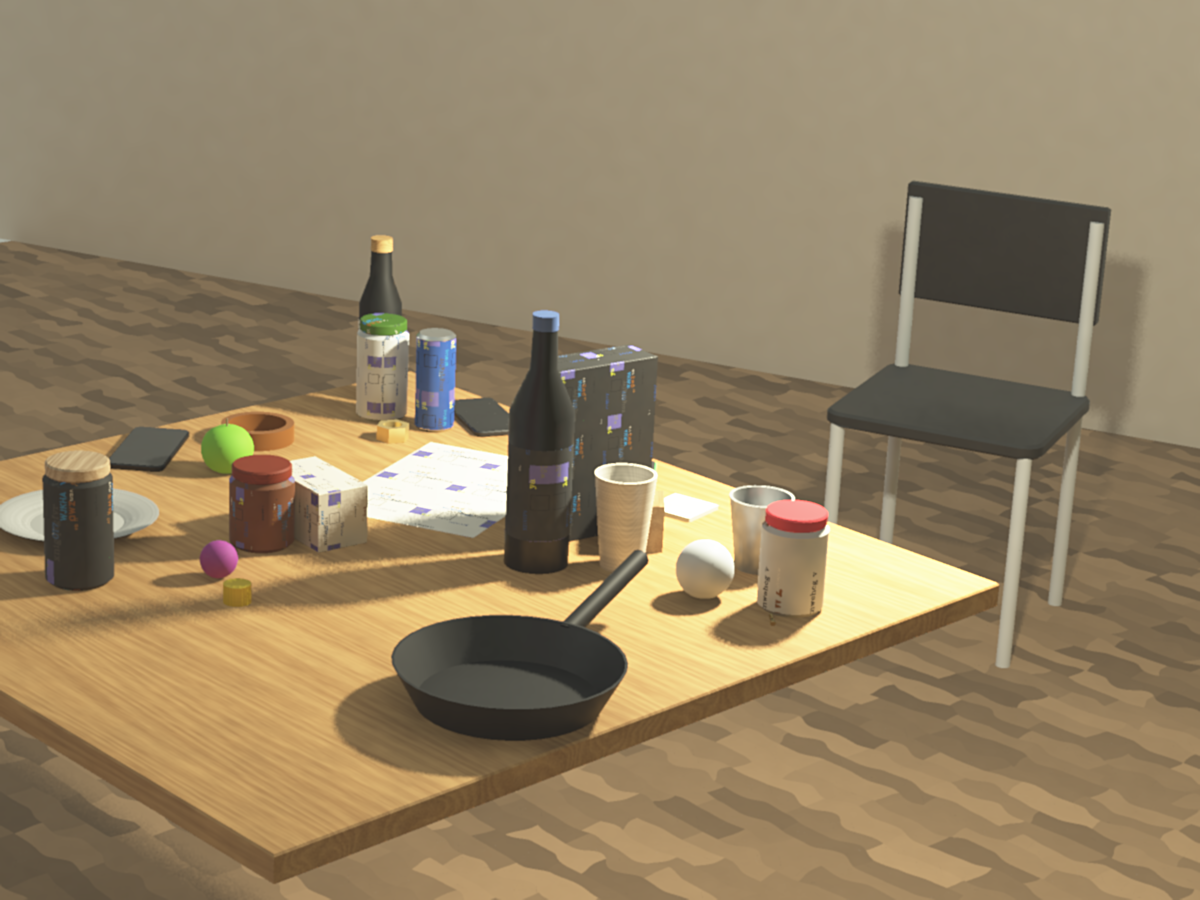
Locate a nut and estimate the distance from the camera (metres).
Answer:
(392, 431), 3.245 metres

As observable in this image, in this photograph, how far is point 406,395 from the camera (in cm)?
334.3

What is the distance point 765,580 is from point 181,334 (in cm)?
428.1

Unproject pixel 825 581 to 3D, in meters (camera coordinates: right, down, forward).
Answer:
(0.253, 0.148, 2.743)

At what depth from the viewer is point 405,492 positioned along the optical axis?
3068mm

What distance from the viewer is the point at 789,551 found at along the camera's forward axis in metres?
2.701

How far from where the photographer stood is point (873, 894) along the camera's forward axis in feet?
12.784

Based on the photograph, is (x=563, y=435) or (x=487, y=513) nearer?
(x=563, y=435)

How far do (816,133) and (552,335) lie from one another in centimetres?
378.5

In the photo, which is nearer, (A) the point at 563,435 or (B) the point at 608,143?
(A) the point at 563,435

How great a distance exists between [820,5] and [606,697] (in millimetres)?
4186

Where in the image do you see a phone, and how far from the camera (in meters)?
[482,416], 3.354 meters

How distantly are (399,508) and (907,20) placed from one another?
358.2 cm

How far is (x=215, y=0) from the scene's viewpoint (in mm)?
7121

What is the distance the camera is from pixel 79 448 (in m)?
3.173

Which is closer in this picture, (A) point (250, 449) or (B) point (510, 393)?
(A) point (250, 449)

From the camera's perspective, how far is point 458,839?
4.010 meters

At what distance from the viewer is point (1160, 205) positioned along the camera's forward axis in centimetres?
608.2

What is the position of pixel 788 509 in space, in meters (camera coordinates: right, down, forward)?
(0.210, 0.066, 2.726)
